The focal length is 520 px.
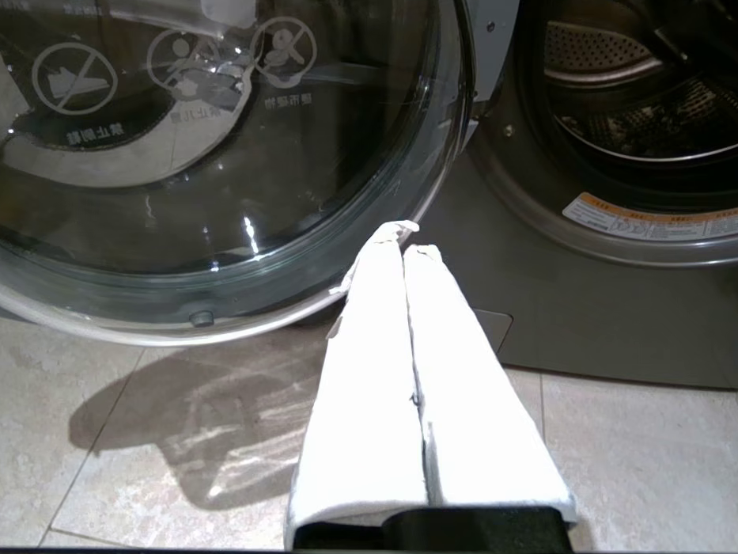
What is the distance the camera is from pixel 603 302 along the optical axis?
71.9cm

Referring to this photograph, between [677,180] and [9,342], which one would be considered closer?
[677,180]

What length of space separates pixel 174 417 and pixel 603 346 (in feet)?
2.169

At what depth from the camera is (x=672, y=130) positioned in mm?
872

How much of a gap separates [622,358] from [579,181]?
1.102 ft

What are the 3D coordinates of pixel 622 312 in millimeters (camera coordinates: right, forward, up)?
(354, 731, -49)

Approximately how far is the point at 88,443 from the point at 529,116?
73.8 centimetres

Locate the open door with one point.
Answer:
[164,150]

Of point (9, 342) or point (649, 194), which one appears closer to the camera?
point (649, 194)

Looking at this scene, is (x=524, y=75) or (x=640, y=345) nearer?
(x=524, y=75)

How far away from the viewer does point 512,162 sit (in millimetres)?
612

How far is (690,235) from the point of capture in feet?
2.138

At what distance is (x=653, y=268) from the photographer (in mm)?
663

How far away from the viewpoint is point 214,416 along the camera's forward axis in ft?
2.552

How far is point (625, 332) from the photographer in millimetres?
763

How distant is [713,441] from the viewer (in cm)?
81.2

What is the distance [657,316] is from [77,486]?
84.0 centimetres

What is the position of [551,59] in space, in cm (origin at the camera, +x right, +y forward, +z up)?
(34.9, 100.1, 41.7)
